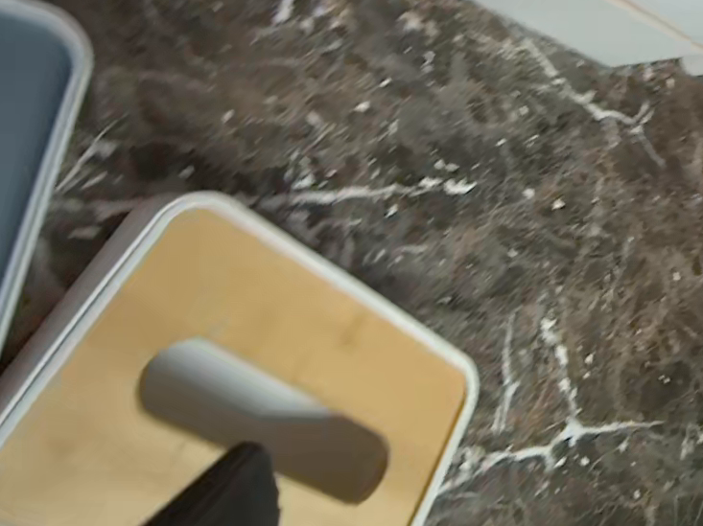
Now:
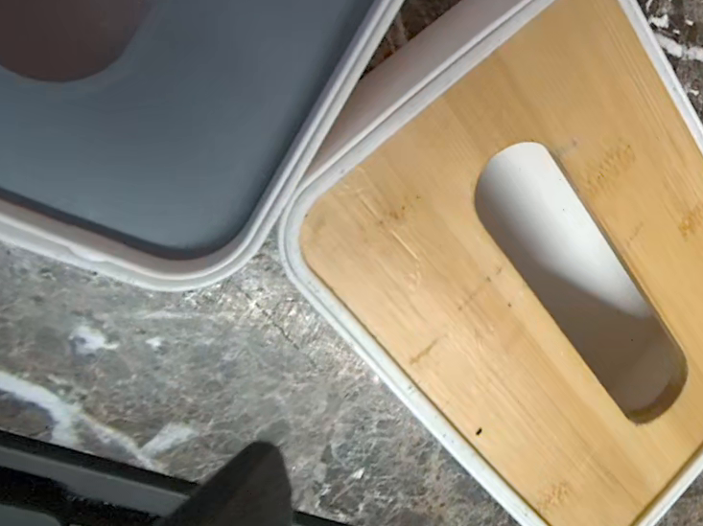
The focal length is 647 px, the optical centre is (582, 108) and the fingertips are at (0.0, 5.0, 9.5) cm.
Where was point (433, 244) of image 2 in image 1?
[110, 455]
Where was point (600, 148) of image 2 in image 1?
[245, 319]
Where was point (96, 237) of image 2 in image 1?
out of view
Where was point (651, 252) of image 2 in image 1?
[320, 372]
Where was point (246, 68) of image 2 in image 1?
out of view
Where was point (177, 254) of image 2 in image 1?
out of view
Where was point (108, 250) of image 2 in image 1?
out of view
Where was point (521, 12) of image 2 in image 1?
[132, 256]
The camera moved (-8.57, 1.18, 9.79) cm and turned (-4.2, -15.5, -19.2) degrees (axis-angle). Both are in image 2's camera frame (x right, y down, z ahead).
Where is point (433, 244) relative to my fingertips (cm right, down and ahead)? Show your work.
Same point in image 1: (110, 455)
Lens distortion: small
Without the rotation = (110, 455) rotated by (4.2, 15.5, 19.2) degrees = (283, 234)
Parallax in x = 283 - 433 = -150 px
Pixels from centre = 283 - 582 = -299 px
Depth = (focal length * move right - pixels from centre * move ahead) / parallax = (647 * (-8.57) - (-299) * 9.79) / (-150) = (-5544.79 - (-2927.21)) / (-150) = -2617.58 / (-150) = 17.5 cm
Right of the camera ≈ -4.0 cm
Down from the camera ≈ 3.4 cm
From the fingertips = (right, down, depth) - fingertips = (-4.0, 3.4, 17.5) - (0.0, 5.0, 9.5) = (-4.0, -1.6, 8.0) cm
Between the fingers? no
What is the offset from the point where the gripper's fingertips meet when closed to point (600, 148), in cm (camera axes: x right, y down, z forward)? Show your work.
Same point in image 1: (245, 319)
Lens distortion: small
Without the rotation = (245, 319) rotated by (4.2, 15.5, 19.2) degrees = (409, 169)
Parallax in x = 409 - 600 = -191 px
Pixels from centre = 409 - 582 = -173 px
Depth = (focal length * move right - pixels from centre * move ahead) / parallax = (647 * (-8.57) - (-173) * 9.79) / (-191) = (-5544.79 - (-1693.67)) / (-191) = -3851.12 / (-191) = 20.2 cm
Right of the camera = (x - centre x) * depth / focal length = (600 - 582) * 20.2 / 647 = 0.6 cm
Down from the camera = (y - centre y) * depth / focal length = (148 - 108) * 20.2 / 647 = 1.2 cm
From the fingertips = (right, down, depth) - fingertips = (0.6, 1.2, 20.2) - (0.0, 5.0, 9.5) = (0.6, -3.8, 10.7) cm
Between the fingers? no
